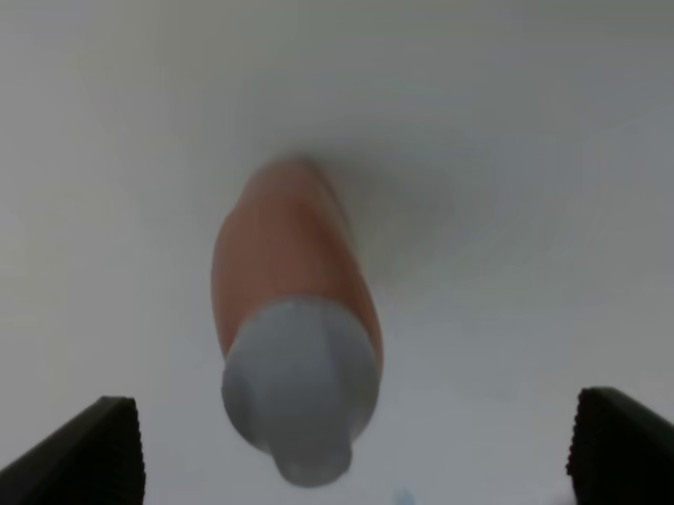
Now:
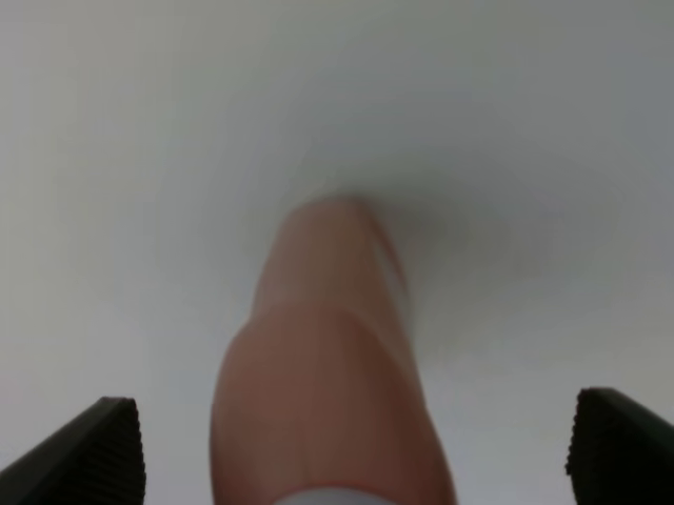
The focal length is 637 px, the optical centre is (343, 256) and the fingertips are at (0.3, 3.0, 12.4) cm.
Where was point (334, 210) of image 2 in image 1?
[288, 167]
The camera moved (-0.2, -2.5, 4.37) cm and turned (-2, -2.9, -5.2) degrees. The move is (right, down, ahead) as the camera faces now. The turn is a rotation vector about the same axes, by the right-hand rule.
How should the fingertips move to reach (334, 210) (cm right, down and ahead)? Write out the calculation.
Same point in image 1: (288, 167)
Lens distortion: small
With the camera's turn undone = (288, 167) rotated by (2, 2.9, 5.2) degrees = (329, 141)
Disparity in y = 141 - 210 = -69 px
Pixels from centre = 141 - 256 = -115 px
Depth = (focal length * move down - pixels from centre * move ahead) / disparity = (637 * (-2.5) - (-115) * 4.37) / (-69) = (-1592.5 - (-502.55)) / (-69) = -1089.95 / (-69) = 15.8 cm
Right of the camera = (x - centre x) * depth / focal length = (334 - 343) * 15.8 / 637 = -0.2 cm
Down from the camera = (y - centre y) * depth / focal length = (210 - 256) * 15.8 / 637 = -1.1 cm
From the fingertips = (right, down, depth) - fingertips = (-0.2, -1.1, 15.8) - (0.3, 3.0, 12.4) = (-0.5, -4.1, 3.4) cm
If I closed now, would that point be between the fingertips? no
